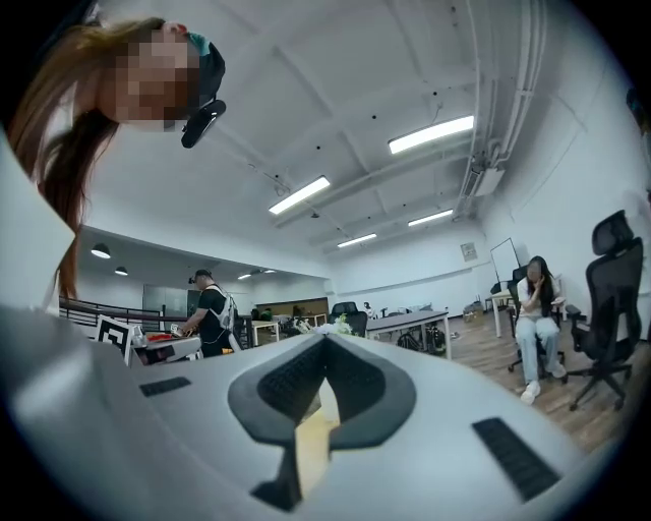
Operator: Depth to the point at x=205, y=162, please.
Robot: It's about 207.3 cm away.
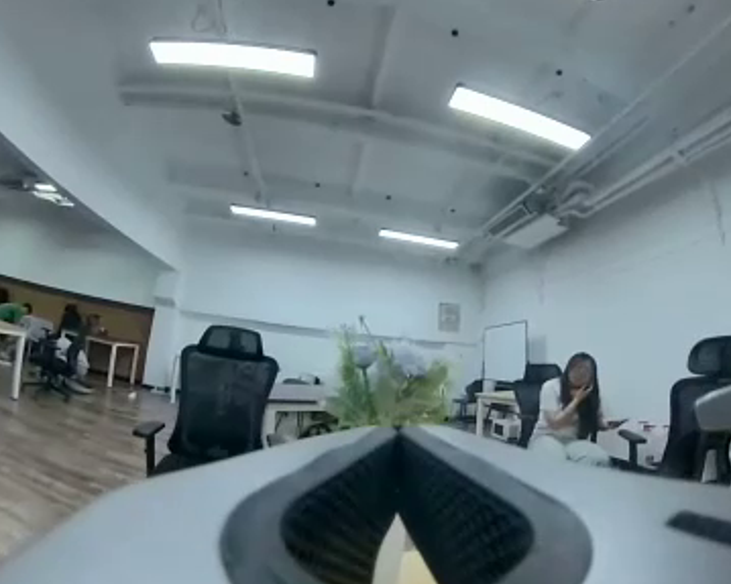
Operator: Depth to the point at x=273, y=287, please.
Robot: It's about 518.5 cm away.
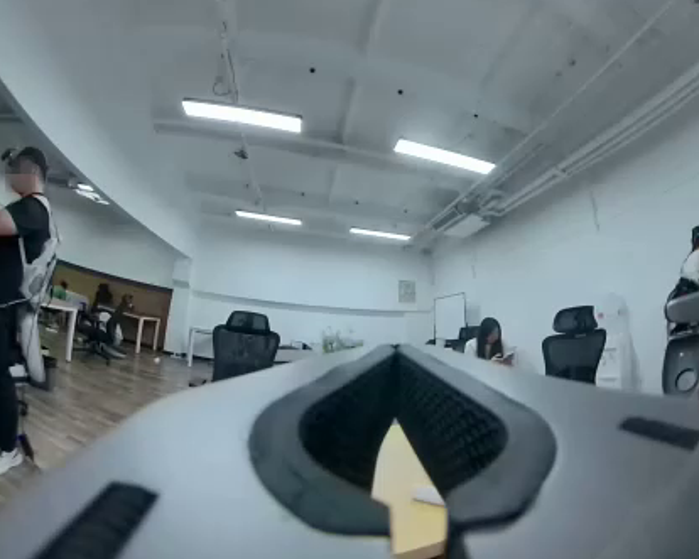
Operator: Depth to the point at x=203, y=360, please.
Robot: It's about 506.2 cm away.
